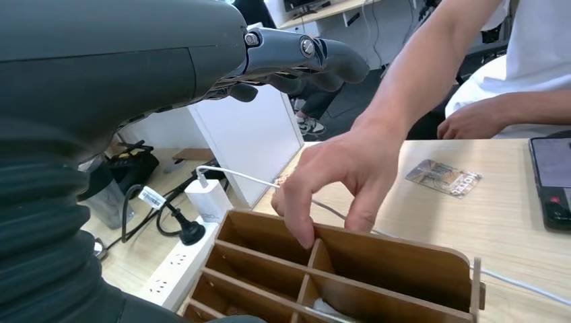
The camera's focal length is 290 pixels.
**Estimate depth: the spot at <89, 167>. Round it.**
52 centimeters

